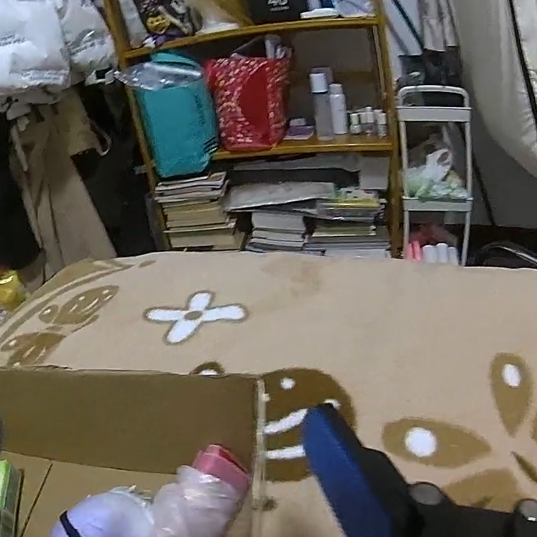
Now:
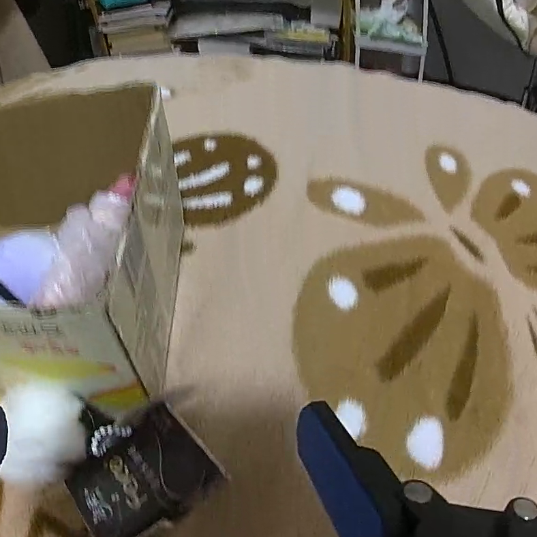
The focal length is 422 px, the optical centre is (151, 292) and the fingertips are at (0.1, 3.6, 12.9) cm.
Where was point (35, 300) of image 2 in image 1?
out of view
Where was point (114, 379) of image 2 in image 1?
out of view
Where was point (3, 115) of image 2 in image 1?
[94, 380]
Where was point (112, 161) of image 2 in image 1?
[205, 434]
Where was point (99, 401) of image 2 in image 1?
out of view
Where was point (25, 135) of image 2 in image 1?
[117, 404]
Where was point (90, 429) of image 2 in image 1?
out of view
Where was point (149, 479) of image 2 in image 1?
out of view
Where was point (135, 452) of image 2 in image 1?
out of view
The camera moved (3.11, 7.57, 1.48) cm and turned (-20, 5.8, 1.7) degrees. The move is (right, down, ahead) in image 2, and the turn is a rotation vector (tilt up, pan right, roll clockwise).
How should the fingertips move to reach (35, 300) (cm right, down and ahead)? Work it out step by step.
Same point in image 1: out of view, so can't triangulate
Depth: about 22.0 cm
Right of the camera: about -6.2 cm
Down from the camera: about 0.4 cm
From the fingertips = (right, down, depth) - fingertips = (-6.2, 0.4, 22.0) - (0.1, 3.6, 12.9) = (-6.3, -3.2, 9.1) cm
If I closed now, would that point be between the fingertips? no
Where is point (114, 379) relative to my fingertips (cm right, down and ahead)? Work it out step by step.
Same point in image 1: out of view, so can't triangulate
Depth: about 17.5 cm
Right of the camera = (x - centre x) * depth / focal length = (114 - 151) * 17.5 / 422 = -1.5 cm
Down from the camera = (y - centre y) * depth / focal length = (379 - 292) * 17.5 / 422 = 3.6 cm
From the fingertips = (right, down, depth) - fingertips = (-1.5, 3.6, 17.5) - (0.1, 3.6, 12.9) = (-1.6, 0.0, 4.6) cm
If I closed now, would that point be between the fingertips? no
